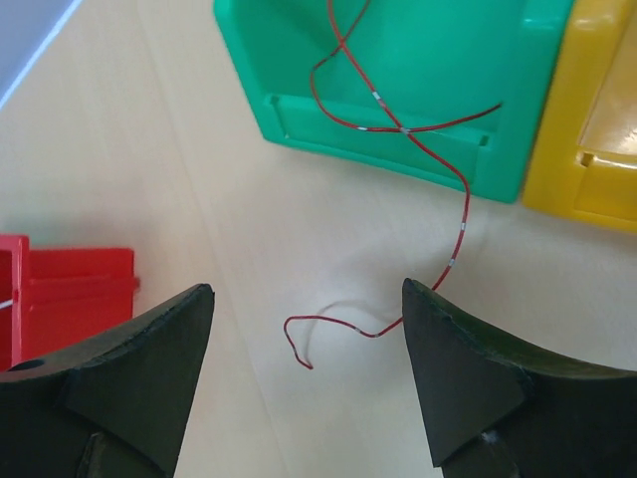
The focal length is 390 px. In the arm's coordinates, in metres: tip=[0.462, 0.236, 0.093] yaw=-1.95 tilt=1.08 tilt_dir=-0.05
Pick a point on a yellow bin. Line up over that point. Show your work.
Yellow bin: at (582, 173)
Going straight down, the gripper lands at: (374, 290)
Offset right in the picture ≈ 0.091 m
Offset up in the picture ≈ 0.035 m
Picture right, in the arm's axes = (cos(yaw), sin(yaw)) = (cos(-1.95), sin(-1.95)) = (-0.370, -0.929)
Picture up, in the arm's axes = (-sin(yaw), cos(yaw)) = (0.929, -0.370)
Move = offset right × picture right + offset up × picture up = 0.091 × (-0.370, -0.929) + 0.035 × (0.929, -0.370) = (-0.001, -0.097) m
Goal = tip + move = (0.462, 0.236) + (-0.001, -0.097) = (0.461, 0.139) m
Distance to move = √((-0.001)² + (-0.097)²) = 0.097 m
Already lined up (within 0.02 m)? 0.097 ≥ 0.02, so no
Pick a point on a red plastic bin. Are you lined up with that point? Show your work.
Red plastic bin: at (63, 296)
Going straight down, the gripper lands at: (374, 290)
Offset right in the picture ≈ -0.181 m
Offset up in the picture ≈ -0.002 m
Picture right, in the arm's axes = (cos(yaw), sin(yaw)) = (cos(-1.95), sin(-1.95)) = (-0.370, -0.929)
Picture up, in the arm's axes = (-sin(yaw), cos(yaw)) = (0.929, -0.370)
Move = offset right × picture right + offset up × picture up = -0.181 × (-0.370, -0.929) + (-0.002) × (0.929, -0.370) = (0.065, 0.169) m
Goal = tip + move = (0.462, 0.236) + (0.065, 0.169) = (0.527, 0.405) m
Distance to move = √(0.065² + 0.169²) = 0.181 m
Lined up (within 0.02 m)? 0.181 ≥ 0.02, so no
